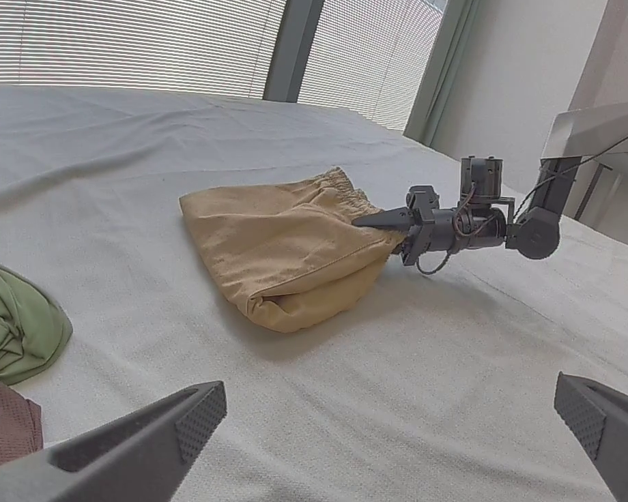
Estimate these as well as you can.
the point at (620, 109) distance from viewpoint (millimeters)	283
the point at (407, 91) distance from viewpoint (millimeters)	1957
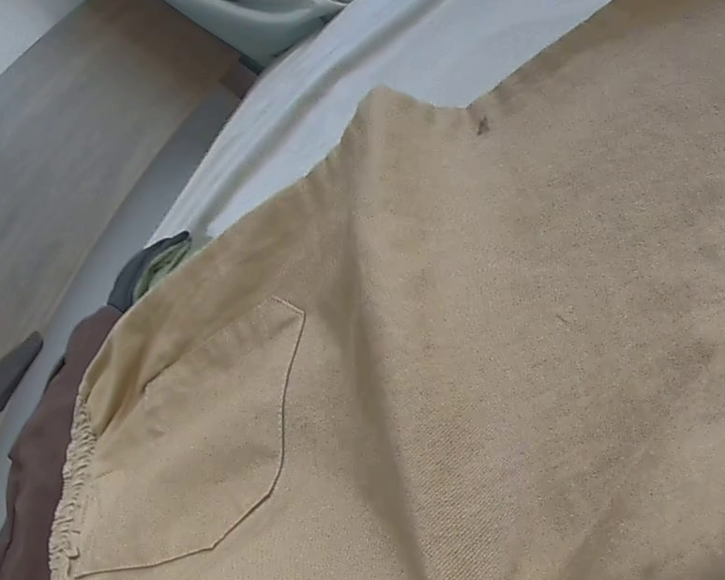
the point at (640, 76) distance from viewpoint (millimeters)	173
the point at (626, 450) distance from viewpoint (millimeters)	94
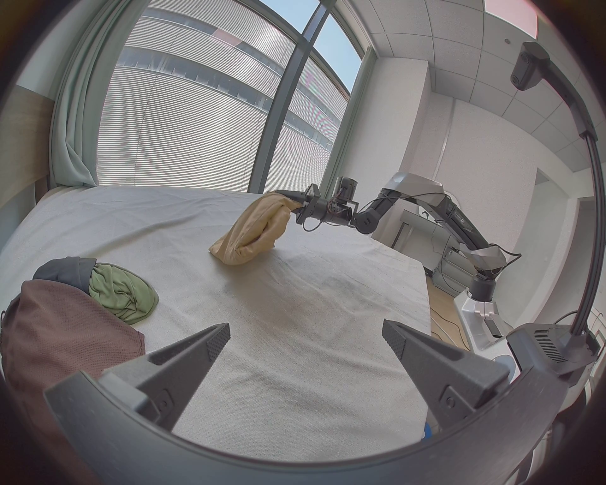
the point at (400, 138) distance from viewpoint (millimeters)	1618
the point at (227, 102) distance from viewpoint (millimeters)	922
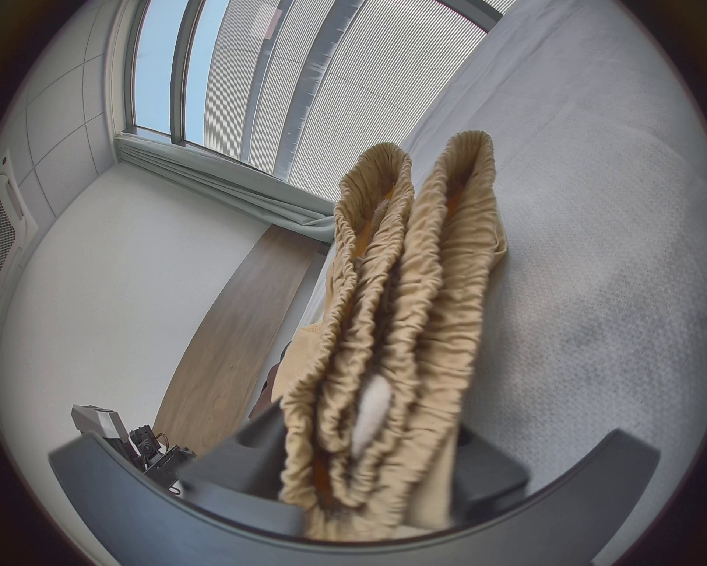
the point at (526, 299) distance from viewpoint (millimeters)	65
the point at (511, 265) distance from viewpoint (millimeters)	79
